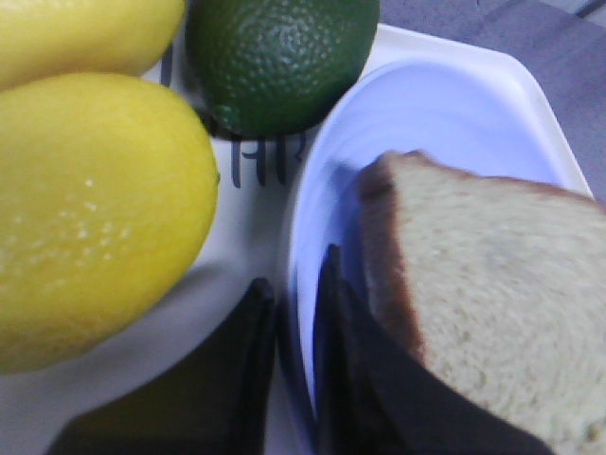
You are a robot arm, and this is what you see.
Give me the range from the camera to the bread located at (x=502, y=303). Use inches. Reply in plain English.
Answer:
From where the picture was taken, the bread located at (x=502, y=303) is about 6.1 inches away.
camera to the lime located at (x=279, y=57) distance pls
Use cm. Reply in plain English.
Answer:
The lime located at (x=279, y=57) is at a depth of 14.8 centimetres.
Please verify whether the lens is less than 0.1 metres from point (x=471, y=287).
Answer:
No.
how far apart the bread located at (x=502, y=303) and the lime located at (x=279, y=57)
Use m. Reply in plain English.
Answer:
A string stretched from the bread located at (x=502, y=303) to the lime located at (x=279, y=57) would measure 0.108 metres.
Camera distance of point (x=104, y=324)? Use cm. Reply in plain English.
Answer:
Relative to the camera, point (x=104, y=324) sits at a depth of 10.0 centimetres.
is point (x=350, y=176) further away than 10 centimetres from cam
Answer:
Yes.
